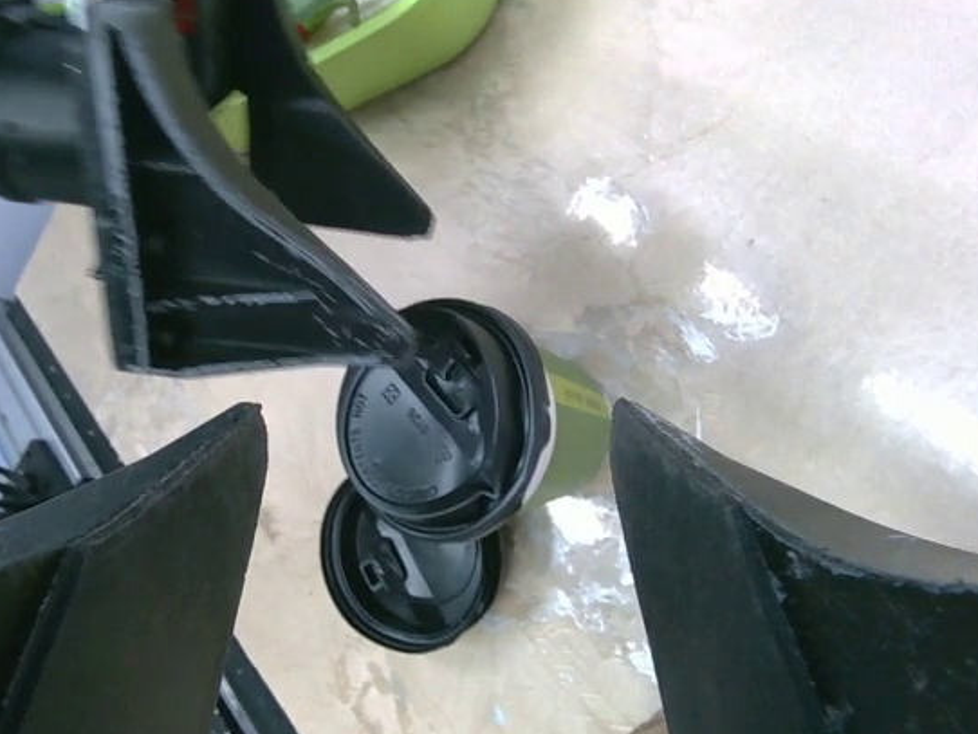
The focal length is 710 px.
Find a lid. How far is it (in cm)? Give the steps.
Pixel: (410, 592)
Edge pixels: (321, 548), (490, 607)
Span in pixels = √((490 − 321)² + (607 − 548)²) = 179 px
Physical span ≈ 9.3 cm
Distance = focal length × physical span ÷ span in pixels = 710 × 9.3 ÷ 179 = 36.9 cm
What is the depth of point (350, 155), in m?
0.282
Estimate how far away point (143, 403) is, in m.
0.535
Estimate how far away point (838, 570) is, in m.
0.063
